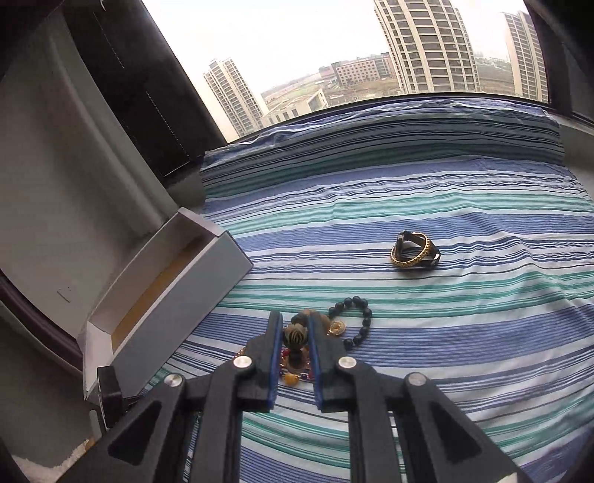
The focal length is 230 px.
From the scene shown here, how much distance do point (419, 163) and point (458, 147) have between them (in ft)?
0.395

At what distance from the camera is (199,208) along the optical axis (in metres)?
0.792

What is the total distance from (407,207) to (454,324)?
24.1 cm

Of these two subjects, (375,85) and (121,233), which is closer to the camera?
(375,85)

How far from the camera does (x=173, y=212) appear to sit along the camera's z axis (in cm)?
87.8

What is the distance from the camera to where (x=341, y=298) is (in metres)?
0.327

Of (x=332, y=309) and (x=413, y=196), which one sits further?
(x=413, y=196)

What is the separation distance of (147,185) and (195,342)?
0.726 m

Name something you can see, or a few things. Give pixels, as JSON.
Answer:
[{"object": "open white box", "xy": [163, 294]}, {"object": "black bead bracelet", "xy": [352, 321]}, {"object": "dark band", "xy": [414, 253]}, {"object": "wooden bead bracelet", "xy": [294, 334]}]

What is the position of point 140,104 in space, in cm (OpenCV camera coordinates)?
(-67.4, -66.4, 66.0)

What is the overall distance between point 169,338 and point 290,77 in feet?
2.566

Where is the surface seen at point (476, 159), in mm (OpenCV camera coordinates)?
(437, -230, 378)

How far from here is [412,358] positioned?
0.226 m

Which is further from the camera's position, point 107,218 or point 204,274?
point 107,218

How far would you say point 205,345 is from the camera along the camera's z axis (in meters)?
0.363

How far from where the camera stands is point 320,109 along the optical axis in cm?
62.4

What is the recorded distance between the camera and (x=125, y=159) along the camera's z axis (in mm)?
664

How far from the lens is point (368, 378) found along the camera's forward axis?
0.064m
